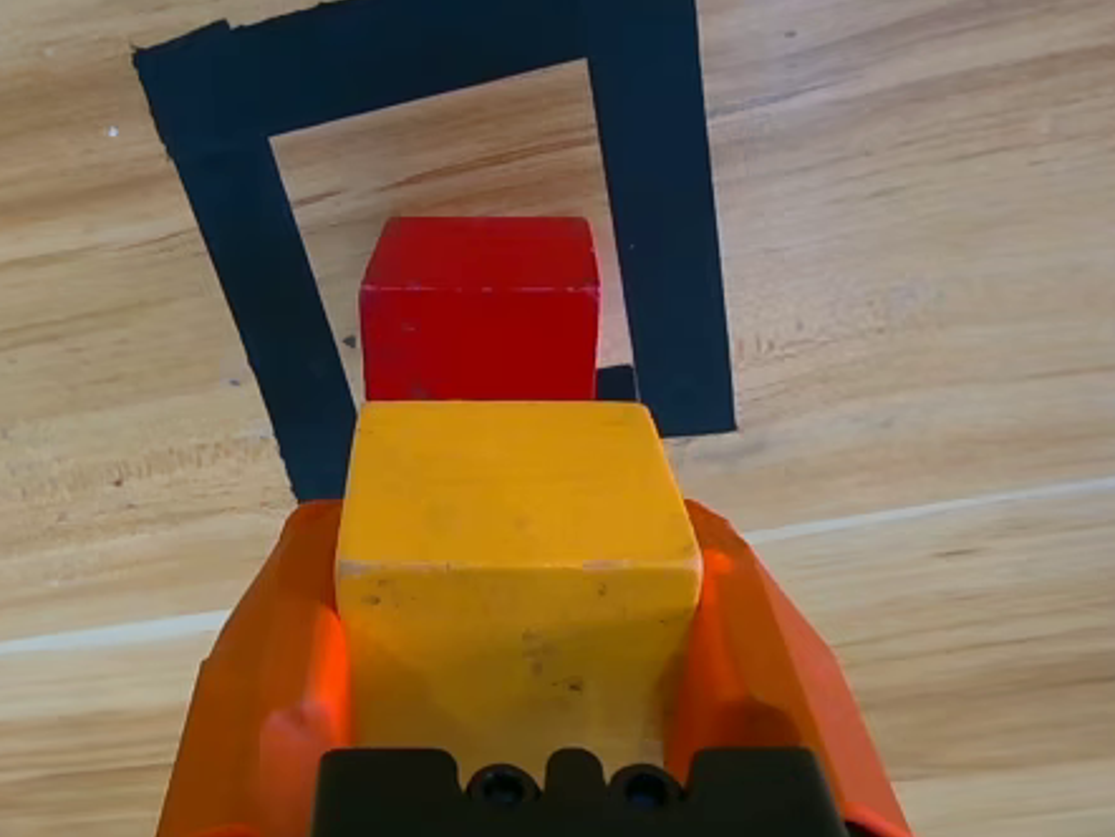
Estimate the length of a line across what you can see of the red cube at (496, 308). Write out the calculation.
Physical span: about 3.9 cm
Edge pixels: (359, 308), (599, 308)
Span in the image = 599 - 359 = 240 px
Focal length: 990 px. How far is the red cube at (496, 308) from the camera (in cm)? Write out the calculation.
Depth = focal length * physical span / span in the image = 990 * 3.9 / 240 = 16.1 cm
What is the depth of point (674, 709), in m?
0.120
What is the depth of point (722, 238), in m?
0.195
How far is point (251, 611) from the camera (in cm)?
11.6
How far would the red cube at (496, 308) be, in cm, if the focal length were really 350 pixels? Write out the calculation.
Depth = focal length * physical span / span in the image = 350 * 3.9 / 240 = 5.7 cm
